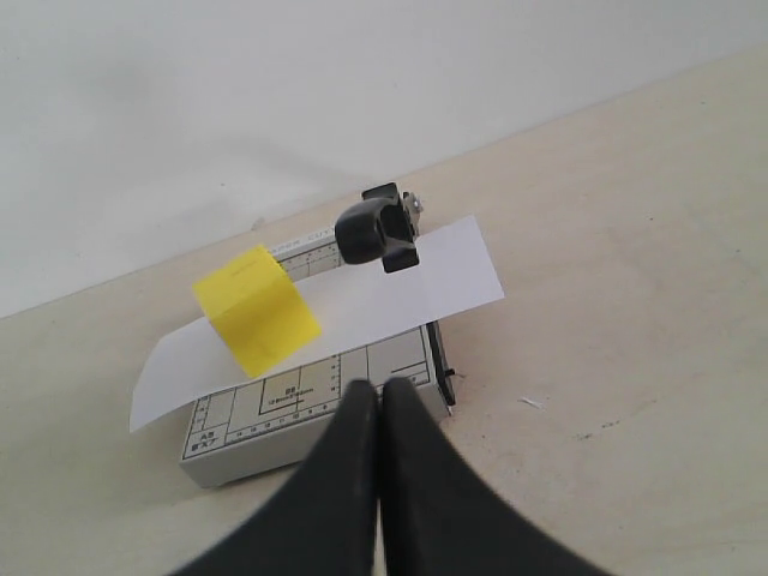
**Measured side to side, is the cube located at (255, 307) larger than 90 mm? (Y/N)**
N

**The cube located at (255, 307) is how far from the paper located at (396, 294)?**
approximately 104 mm

**How far is the cube located at (255, 307) from me, looking through this camera?**
approximately 402 mm

